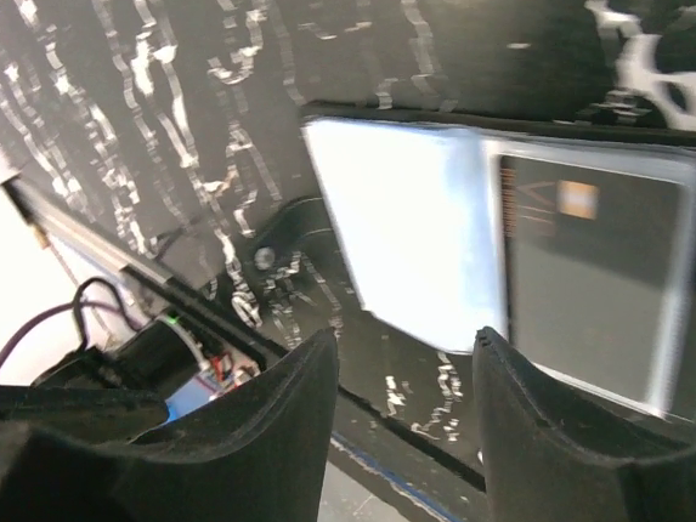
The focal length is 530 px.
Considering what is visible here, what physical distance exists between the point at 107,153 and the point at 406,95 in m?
0.285

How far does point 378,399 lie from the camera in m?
0.331

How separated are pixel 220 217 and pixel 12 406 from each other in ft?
0.662

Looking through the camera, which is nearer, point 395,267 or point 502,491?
point 502,491

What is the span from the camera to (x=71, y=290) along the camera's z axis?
763 mm

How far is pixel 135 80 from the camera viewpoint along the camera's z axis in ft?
0.968

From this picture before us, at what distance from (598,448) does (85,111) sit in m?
0.388

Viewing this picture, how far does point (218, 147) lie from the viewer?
27.9 cm

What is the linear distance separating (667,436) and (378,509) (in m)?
0.335

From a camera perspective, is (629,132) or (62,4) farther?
(62,4)

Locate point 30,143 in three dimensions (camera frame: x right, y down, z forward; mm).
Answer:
(-277, -103, 499)

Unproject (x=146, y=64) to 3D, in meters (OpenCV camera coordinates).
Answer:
(-0.100, -0.099, 0.279)

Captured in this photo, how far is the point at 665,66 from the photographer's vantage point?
0.115 m

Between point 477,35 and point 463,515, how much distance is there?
32.4 centimetres

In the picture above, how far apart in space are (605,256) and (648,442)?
9.7cm

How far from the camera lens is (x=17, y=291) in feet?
2.314

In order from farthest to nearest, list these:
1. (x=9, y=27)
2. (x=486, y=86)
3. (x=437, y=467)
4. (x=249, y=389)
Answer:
1. (x=9, y=27)
2. (x=437, y=467)
3. (x=486, y=86)
4. (x=249, y=389)

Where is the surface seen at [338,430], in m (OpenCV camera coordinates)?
(-0.007, 0.135, 0.420)

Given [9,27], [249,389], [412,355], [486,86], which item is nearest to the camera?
[249,389]

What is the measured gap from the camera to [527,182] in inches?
6.02

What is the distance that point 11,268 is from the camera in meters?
0.689

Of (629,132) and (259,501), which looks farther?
(629,132)

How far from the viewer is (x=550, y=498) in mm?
66
